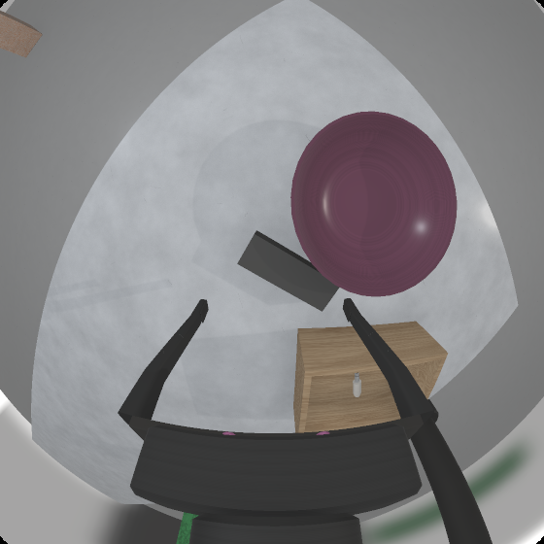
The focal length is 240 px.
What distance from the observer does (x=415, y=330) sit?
256 mm

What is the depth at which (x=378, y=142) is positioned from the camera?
19.7 cm

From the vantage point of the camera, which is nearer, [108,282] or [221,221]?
[221,221]

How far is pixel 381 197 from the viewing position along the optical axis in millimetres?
230

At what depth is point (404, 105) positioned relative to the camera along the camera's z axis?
0.199m

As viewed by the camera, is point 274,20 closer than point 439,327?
Yes

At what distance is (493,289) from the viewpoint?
0.871 ft

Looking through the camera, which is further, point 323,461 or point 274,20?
point 274,20

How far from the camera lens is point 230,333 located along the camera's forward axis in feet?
0.932

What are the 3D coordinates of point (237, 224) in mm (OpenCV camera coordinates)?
(-37, -50, 245)

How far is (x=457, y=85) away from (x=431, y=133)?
3.581 feet

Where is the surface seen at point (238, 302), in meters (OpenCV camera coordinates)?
(-0.039, 0.036, 0.271)

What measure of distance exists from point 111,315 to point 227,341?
0.581 ft

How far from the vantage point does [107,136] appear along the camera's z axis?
28.95 inches

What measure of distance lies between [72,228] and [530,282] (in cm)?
216.8

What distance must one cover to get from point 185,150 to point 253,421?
400 millimetres

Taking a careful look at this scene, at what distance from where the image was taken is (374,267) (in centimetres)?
23.5
